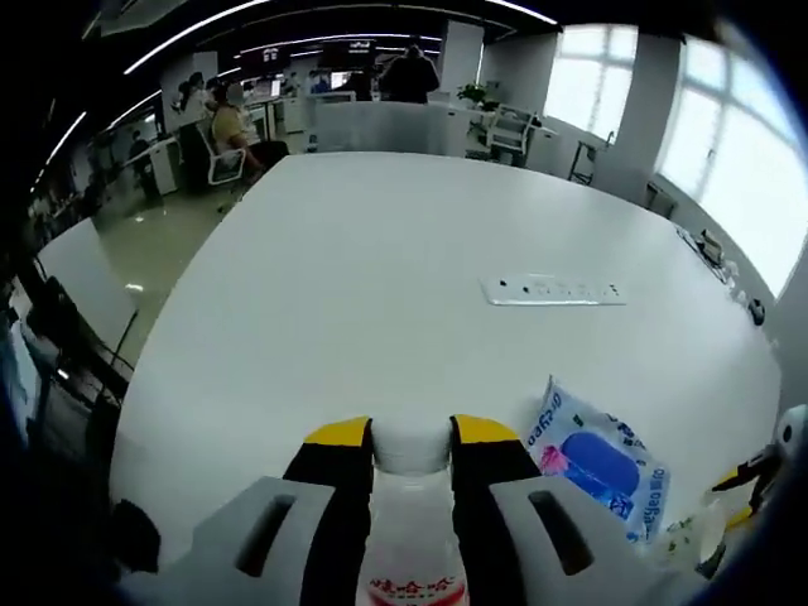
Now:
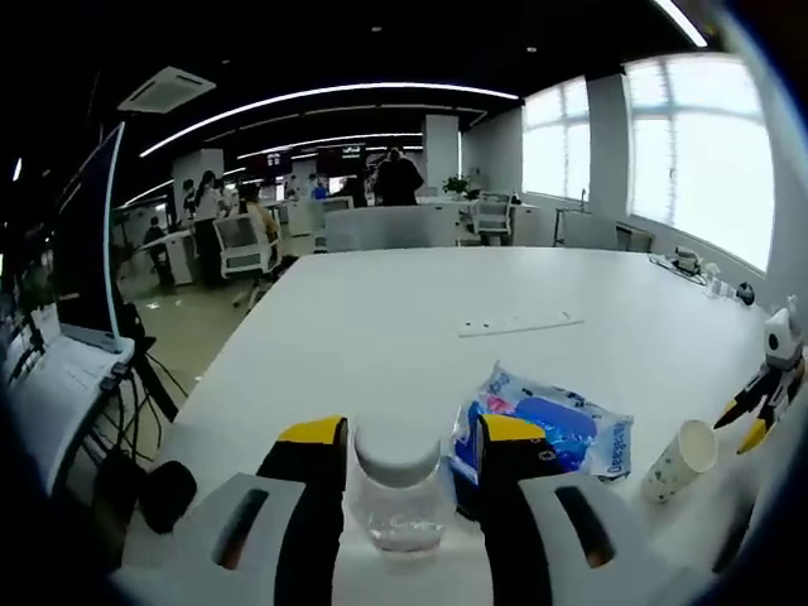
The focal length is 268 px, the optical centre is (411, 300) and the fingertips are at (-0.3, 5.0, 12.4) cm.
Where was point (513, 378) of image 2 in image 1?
[565, 399]
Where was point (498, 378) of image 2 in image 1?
[550, 401]
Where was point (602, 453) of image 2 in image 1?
[637, 513]
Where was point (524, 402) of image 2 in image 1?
[573, 437]
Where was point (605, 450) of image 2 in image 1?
[640, 509]
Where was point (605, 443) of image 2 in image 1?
[642, 500]
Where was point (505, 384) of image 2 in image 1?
[556, 409]
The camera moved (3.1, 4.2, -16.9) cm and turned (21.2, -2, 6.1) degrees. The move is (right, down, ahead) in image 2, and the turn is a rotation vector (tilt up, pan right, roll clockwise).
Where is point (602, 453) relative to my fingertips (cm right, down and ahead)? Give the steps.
Same point in image 1: (637, 513)
Lens distortion: too large to triangulate
Depth by eye ≈ 20.1 cm
Right of the camera ≈ 21.1 cm
Down from the camera ≈ 17.0 cm
From the fingertips = (right, down, depth) − fingertips = (21.1, 17.0, 20.1) − (-0.3, 5.0, 12.4) = (21.4, 12.0, 7.7) cm
Between the fingers? no
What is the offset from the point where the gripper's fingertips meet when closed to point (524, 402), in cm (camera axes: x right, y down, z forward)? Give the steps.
Same point in image 1: (573, 437)
Lens distortion: too large to triangulate
Depth by eye ≈ 29.5 cm
Right of the camera ≈ 14.0 cm
Down from the camera ≈ 12.7 cm
From the fingertips = (right, down, depth) − fingertips = (14.0, 12.7, 29.5) − (-0.3, 5.0, 12.4) = (14.3, 7.7, 17.1) cm
Between the fingers? no
